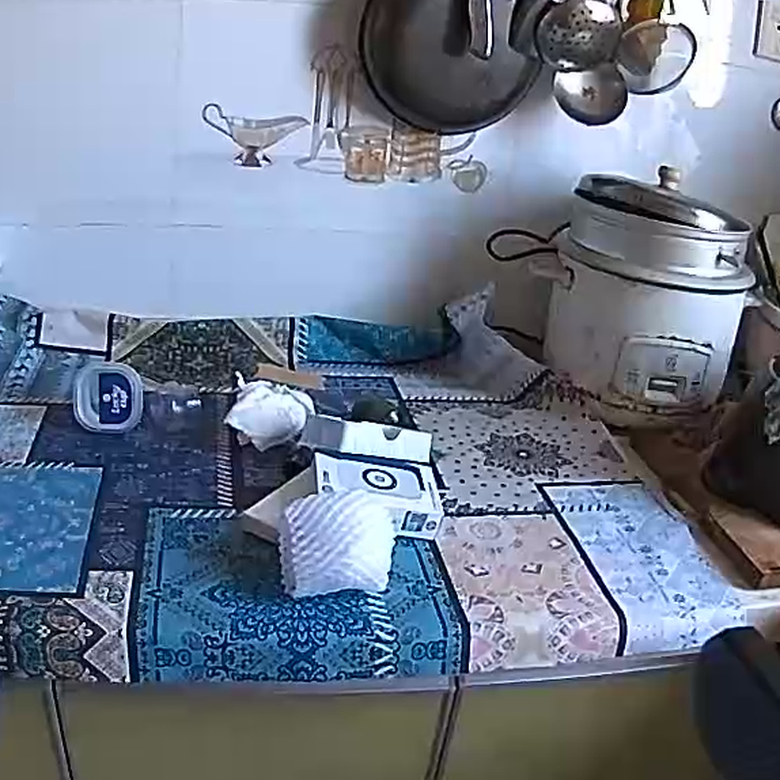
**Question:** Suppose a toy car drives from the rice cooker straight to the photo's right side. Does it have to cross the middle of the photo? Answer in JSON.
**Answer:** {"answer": "no"}

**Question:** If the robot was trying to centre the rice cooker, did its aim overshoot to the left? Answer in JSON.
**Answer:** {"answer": "yes"}

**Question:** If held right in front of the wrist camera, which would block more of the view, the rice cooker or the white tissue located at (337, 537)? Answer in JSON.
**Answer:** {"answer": "the rice cooker"}

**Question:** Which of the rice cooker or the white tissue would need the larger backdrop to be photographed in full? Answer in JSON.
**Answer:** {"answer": "the rice cooker"}

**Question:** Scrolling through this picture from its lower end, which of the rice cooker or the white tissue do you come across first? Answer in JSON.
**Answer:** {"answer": "the white tissue"}

